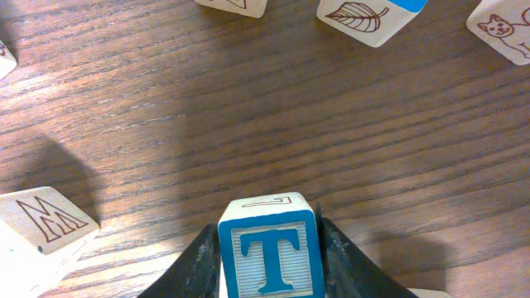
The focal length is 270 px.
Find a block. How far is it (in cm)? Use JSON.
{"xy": [267, 223], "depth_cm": 8.0}
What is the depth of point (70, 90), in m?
0.11
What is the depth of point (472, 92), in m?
0.11
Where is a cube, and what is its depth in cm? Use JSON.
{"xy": [370, 20], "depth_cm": 9.4}
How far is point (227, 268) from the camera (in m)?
0.08
